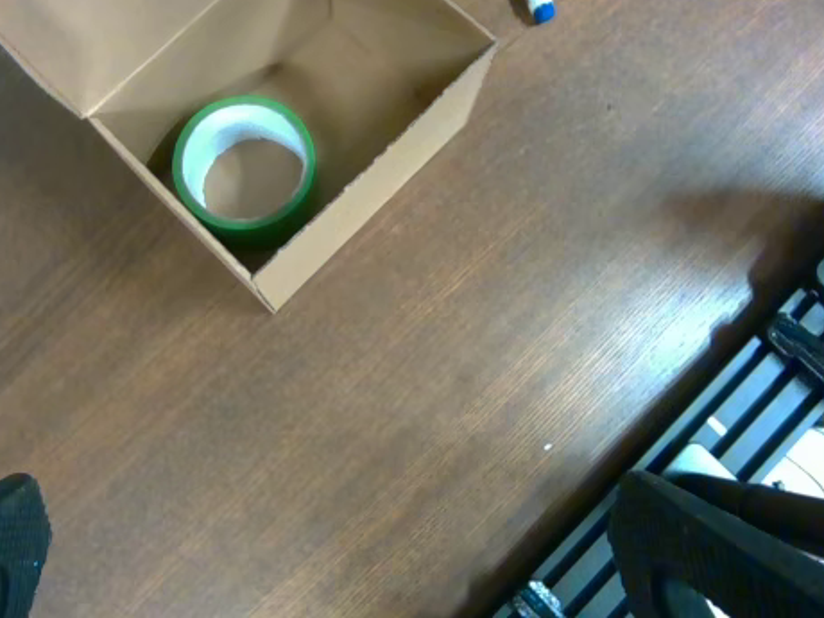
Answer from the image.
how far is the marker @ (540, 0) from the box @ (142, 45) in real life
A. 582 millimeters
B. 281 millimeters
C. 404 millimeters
B
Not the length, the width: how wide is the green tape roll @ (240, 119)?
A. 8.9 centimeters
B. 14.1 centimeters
A
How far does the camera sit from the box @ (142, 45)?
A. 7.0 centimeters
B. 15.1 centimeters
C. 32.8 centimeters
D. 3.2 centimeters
C
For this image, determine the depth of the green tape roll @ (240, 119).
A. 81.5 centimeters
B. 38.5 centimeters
B
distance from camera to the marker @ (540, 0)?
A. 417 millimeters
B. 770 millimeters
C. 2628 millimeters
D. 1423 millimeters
A
